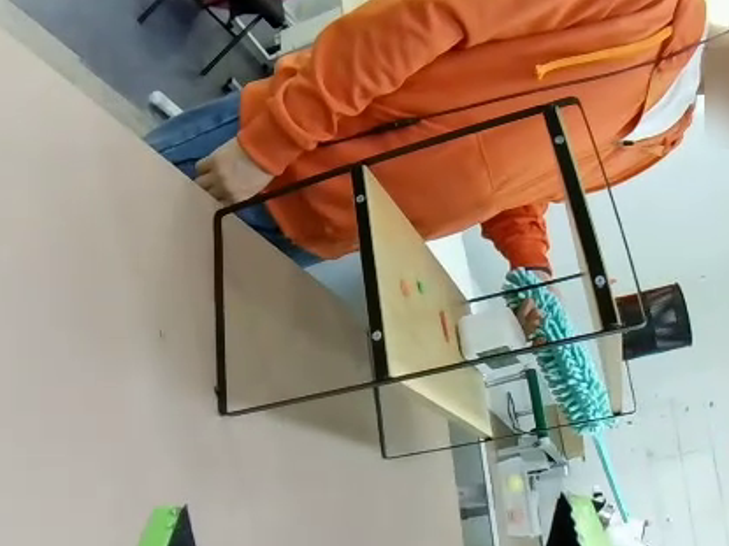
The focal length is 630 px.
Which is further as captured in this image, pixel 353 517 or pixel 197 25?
pixel 197 25

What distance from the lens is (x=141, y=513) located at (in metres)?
0.394

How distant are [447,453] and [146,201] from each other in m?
0.857

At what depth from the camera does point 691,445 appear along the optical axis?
11.502ft

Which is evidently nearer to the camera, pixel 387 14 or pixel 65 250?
pixel 65 250

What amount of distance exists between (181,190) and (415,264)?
244 millimetres

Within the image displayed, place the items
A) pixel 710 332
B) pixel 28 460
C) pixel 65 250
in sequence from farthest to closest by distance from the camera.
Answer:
pixel 710 332 > pixel 65 250 > pixel 28 460

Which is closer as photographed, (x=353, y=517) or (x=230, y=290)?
(x=230, y=290)

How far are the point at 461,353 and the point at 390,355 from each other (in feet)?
0.897

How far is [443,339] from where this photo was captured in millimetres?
665

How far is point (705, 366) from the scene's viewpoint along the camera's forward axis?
3.659 metres

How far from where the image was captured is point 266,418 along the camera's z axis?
23.74 inches

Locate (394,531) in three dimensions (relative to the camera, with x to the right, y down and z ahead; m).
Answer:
(0.042, 0.357, 0.828)

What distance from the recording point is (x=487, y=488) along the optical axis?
2281 millimetres

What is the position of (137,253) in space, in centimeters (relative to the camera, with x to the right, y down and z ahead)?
(-18.3, -1.9, 49.4)

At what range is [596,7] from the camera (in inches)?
23.49

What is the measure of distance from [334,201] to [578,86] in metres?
0.314

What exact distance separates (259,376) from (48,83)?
0.334m

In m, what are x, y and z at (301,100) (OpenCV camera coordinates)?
(-0.065, -0.182, 0.650)

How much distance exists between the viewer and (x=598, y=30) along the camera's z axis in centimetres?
61.2

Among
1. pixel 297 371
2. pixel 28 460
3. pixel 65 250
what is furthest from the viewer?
pixel 297 371

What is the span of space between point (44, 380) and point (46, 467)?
0.056m

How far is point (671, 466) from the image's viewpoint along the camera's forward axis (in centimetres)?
350.8
